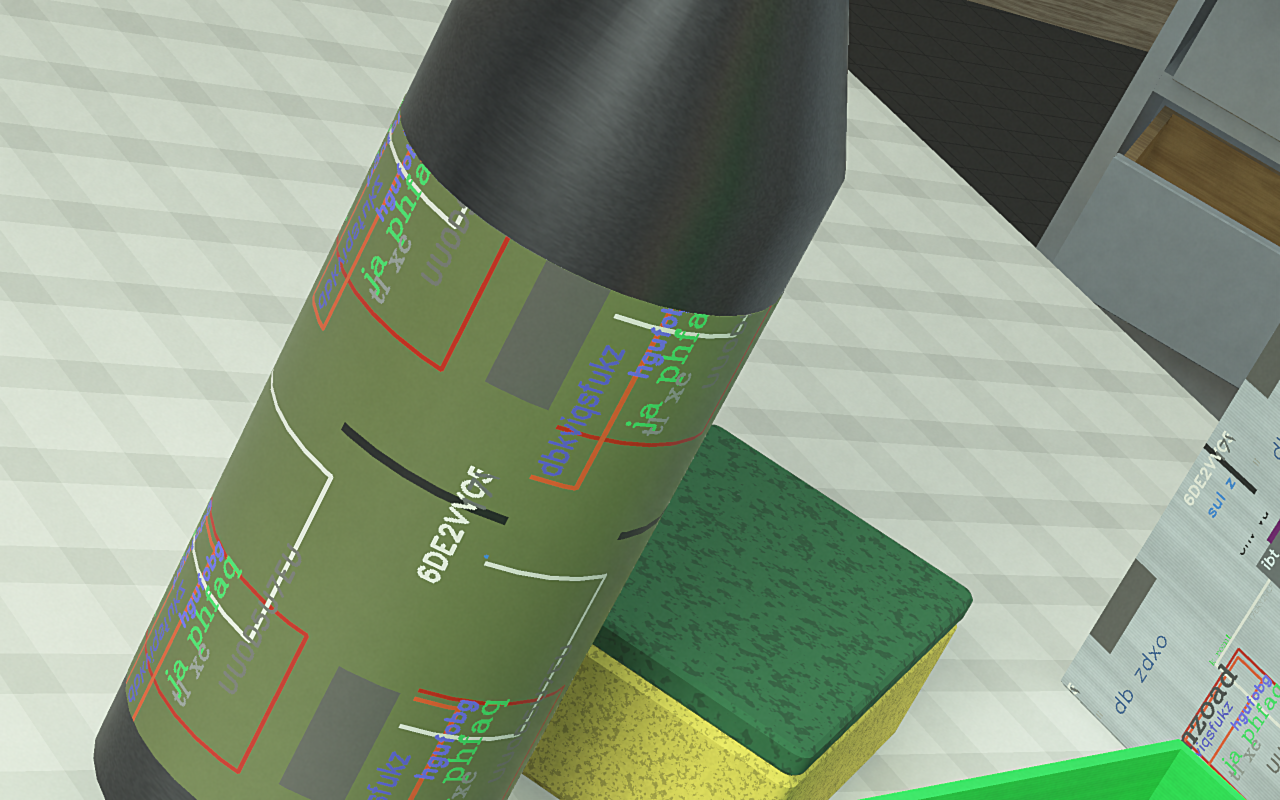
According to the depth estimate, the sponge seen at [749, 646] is 70.0 centimetres from the camera.
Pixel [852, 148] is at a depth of 107.5 centimetres.
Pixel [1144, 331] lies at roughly 234.2 centimetres from the camera.
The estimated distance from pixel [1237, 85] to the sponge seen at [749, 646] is 179.0 centimetres.
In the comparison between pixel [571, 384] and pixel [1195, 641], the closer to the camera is pixel [571, 384].
